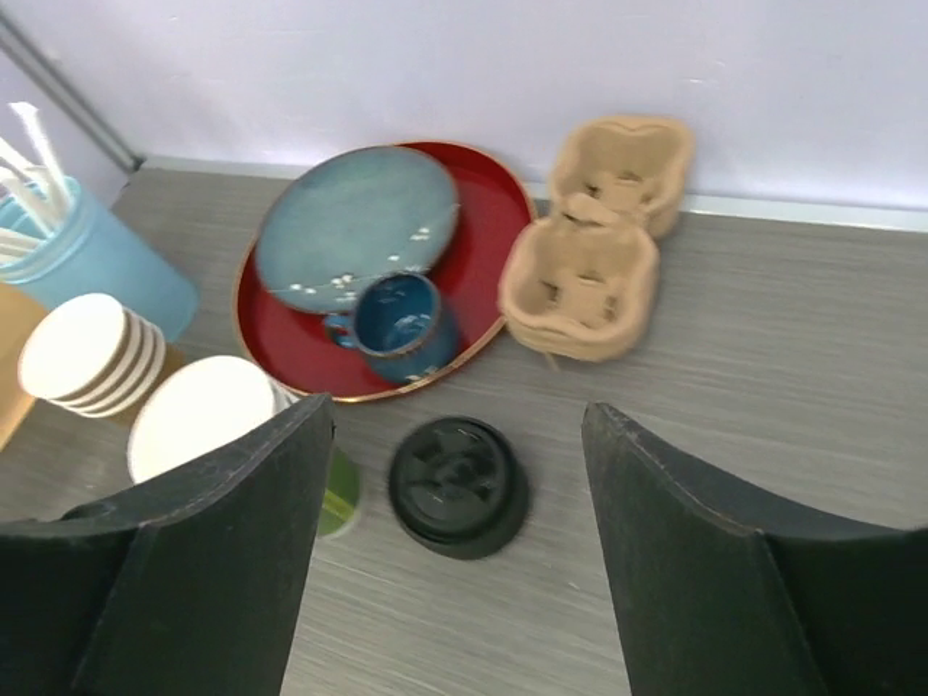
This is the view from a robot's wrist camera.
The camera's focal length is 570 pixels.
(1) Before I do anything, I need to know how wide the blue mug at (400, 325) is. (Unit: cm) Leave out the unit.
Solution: 7.4
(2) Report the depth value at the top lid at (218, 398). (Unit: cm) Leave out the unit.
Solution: 33.1
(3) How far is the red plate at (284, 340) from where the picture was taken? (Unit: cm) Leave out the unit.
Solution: 54.1
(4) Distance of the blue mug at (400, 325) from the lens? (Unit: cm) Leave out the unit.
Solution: 50.1
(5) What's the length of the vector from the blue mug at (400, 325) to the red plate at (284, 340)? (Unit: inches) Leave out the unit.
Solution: 4.8
